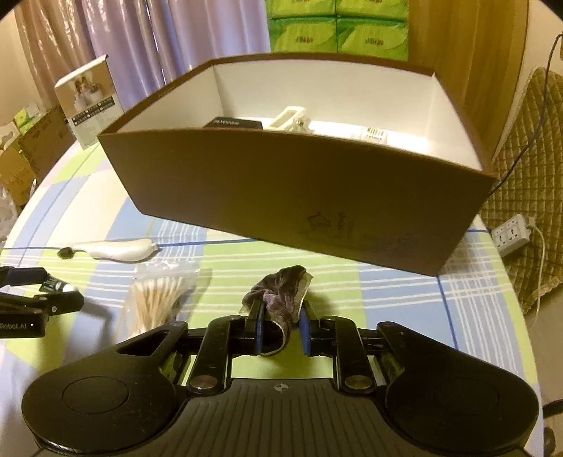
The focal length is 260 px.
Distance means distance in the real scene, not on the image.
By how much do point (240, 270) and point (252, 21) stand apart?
1.27m

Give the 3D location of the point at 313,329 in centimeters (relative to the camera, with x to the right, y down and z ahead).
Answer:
(1.2, 3.2, 9.4)

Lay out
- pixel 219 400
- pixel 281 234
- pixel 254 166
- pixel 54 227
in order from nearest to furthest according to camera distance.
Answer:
pixel 219 400 → pixel 254 166 → pixel 281 234 → pixel 54 227

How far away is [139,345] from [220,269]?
0.17 meters

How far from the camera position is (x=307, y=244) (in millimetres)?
230

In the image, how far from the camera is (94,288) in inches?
9.13

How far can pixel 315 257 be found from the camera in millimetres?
233

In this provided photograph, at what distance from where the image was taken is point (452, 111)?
0.20 m

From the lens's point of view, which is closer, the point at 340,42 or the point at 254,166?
the point at 254,166

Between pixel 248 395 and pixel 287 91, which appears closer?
pixel 248 395

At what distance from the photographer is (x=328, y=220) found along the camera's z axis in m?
0.20

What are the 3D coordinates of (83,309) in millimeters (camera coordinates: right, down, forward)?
(-209, 71, 217)

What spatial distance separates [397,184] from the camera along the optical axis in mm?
147

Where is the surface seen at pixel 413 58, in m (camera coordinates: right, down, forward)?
(0.309, -0.425, 0.442)

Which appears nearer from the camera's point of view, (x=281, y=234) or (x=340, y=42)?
(x=281, y=234)

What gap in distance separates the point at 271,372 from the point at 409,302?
122 mm

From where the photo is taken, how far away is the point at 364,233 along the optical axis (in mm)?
193

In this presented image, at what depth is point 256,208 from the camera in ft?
0.70

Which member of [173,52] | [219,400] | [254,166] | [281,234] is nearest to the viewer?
[219,400]

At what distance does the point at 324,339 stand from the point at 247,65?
0.39 metres

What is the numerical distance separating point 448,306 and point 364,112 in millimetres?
288

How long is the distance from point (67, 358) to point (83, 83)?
0.52 meters

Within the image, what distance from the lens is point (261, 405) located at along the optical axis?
50 millimetres
